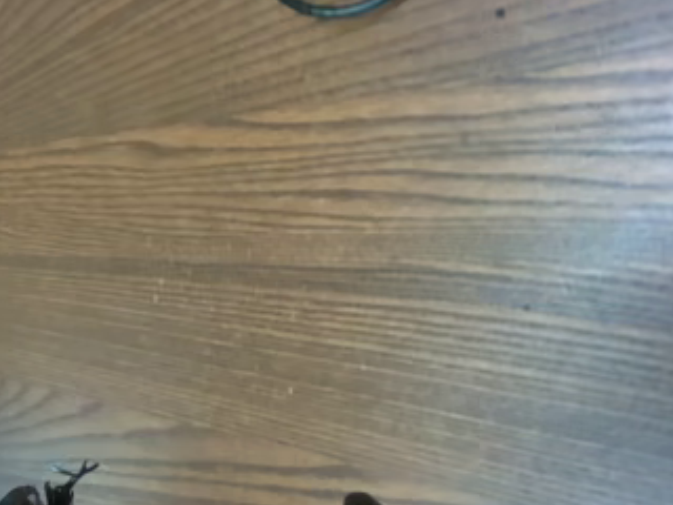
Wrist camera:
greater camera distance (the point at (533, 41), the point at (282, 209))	The point at (282, 209)
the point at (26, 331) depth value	43.9cm
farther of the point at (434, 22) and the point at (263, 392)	The point at (263, 392)
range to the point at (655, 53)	24.4cm
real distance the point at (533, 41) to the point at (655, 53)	3.9cm
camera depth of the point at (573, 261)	26.1cm
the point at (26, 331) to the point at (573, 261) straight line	34.8cm
